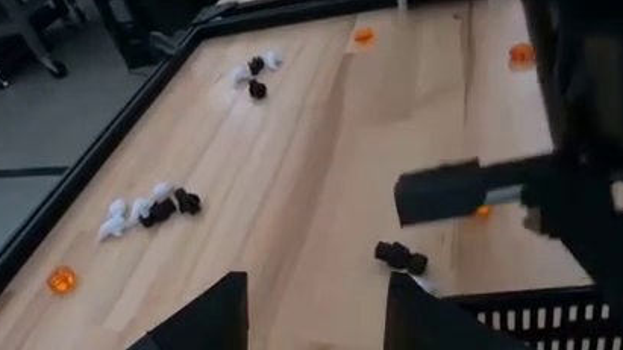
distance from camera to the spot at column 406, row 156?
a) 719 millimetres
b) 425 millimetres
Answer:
b)
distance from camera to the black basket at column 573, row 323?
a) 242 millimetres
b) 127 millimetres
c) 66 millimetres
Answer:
a)
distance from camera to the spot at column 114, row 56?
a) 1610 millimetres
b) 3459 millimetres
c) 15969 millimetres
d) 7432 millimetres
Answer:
b)
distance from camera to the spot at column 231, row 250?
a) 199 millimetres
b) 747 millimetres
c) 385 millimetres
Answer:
c)
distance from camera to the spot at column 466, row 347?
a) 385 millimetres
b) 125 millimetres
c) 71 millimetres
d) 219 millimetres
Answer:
c)
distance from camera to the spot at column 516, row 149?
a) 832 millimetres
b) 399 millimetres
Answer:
b)
